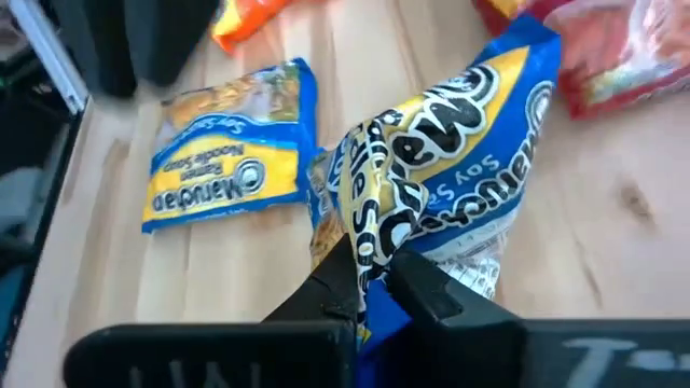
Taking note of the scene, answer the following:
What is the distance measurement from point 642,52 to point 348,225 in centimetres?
15.4

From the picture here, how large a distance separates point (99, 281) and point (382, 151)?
0.942 feet

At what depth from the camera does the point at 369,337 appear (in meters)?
0.073

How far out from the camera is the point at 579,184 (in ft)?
0.534

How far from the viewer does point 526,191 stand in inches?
6.75

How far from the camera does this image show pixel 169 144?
0.254 meters

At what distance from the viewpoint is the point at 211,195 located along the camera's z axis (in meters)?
0.227

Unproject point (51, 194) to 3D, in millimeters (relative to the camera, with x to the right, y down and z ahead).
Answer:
(-304, 3, 364)

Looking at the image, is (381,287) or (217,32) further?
(217,32)

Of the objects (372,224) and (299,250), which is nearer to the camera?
(372,224)

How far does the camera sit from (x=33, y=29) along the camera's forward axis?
0.392 m

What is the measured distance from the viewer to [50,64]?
0.401 m

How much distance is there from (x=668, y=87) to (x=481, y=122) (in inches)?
4.79

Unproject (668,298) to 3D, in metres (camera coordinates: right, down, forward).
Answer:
(0.126, 0.041, 0.135)

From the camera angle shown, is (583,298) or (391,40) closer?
(583,298)

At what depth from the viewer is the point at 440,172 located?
98mm

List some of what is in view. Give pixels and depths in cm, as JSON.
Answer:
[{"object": "crinkly blue-and-yellow packet", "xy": [447, 162], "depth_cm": 9.8}]

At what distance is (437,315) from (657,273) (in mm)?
135
